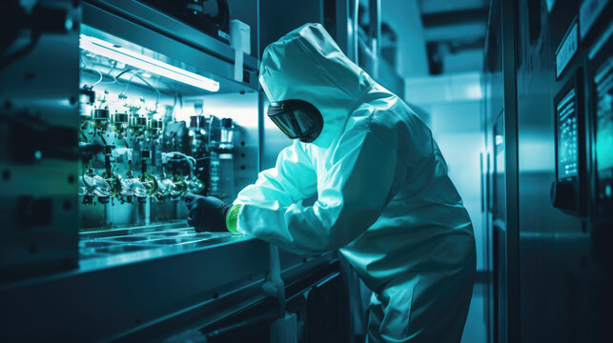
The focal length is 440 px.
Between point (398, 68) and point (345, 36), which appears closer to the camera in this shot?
point (345, 36)

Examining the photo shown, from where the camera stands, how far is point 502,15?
1.61 metres

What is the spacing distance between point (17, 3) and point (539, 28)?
1171mm

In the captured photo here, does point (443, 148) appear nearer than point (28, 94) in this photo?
No

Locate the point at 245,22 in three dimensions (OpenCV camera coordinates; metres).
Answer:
(-0.28, -0.69, 2.04)

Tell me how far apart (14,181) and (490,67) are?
256cm

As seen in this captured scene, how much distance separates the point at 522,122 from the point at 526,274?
476mm

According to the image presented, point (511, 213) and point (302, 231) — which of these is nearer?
point (302, 231)

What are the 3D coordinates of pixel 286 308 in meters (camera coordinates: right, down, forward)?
(-0.06, 0.44, 1.43)

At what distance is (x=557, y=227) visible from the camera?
37.6 inches

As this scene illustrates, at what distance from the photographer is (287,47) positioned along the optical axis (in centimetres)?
137

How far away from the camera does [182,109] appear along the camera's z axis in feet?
6.39

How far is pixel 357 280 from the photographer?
87.6 inches

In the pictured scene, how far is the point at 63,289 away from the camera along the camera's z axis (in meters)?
0.74

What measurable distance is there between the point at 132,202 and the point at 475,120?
3773 millimetres

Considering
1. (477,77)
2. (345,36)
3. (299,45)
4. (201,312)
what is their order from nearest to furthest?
(201,312) → (299,45) → (345,36) → (477,77)

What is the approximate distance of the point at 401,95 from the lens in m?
4.30

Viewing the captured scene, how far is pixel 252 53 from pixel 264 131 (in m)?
0.39

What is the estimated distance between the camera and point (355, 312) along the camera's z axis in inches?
86.0

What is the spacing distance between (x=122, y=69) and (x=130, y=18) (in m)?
0.47

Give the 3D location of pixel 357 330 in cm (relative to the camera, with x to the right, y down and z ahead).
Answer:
(25, 80, 221)

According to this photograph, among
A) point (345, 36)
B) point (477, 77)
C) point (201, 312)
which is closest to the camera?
point (201, 312)

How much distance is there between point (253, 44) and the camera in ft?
6.75
